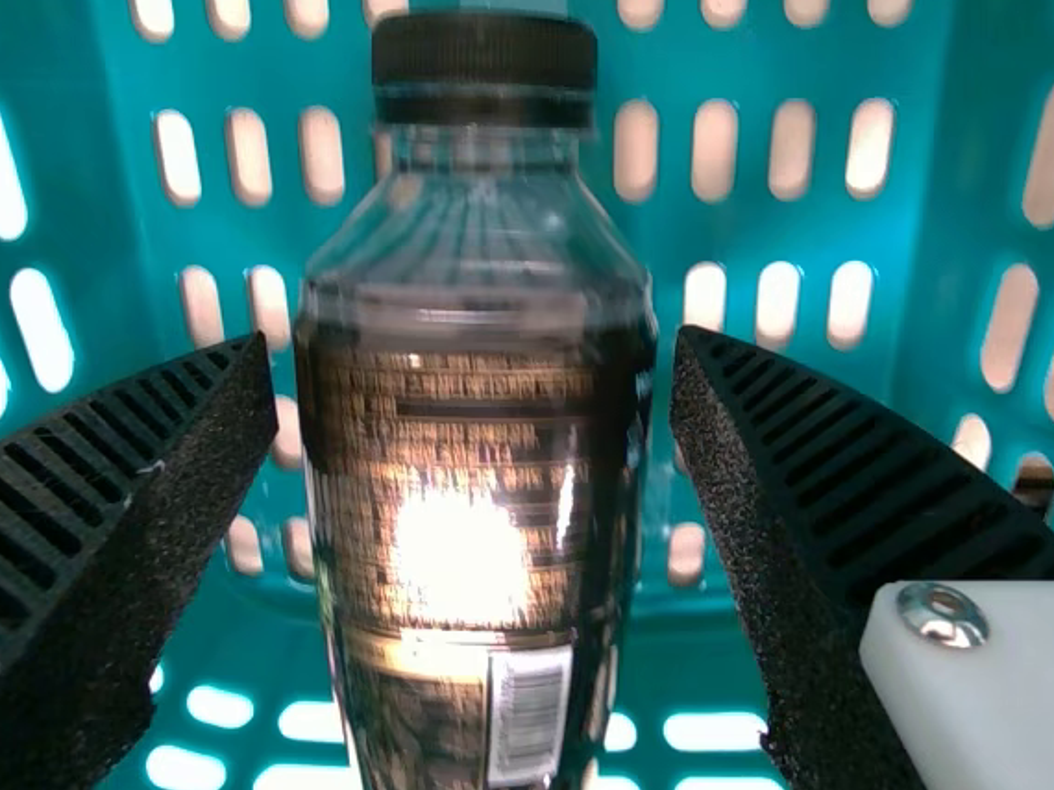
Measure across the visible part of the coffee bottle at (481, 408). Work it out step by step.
True size ~ 6.1 cm
Edge pixels: (300, 408), (648, 408)
Size in pixels = 648 - 300 = 348 px
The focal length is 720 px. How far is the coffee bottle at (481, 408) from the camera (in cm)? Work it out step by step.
Distance = focal length * true size / size in pixels = 720 * 6.1 / 348 = 12.6 cm
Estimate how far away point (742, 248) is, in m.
0.176
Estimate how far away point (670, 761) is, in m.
0.181
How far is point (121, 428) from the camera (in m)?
0.103
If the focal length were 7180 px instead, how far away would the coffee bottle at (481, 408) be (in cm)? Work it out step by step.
Distance = focal length * true size / size in pixels = 7180 * 6.1 / 348 = 125.9 cm
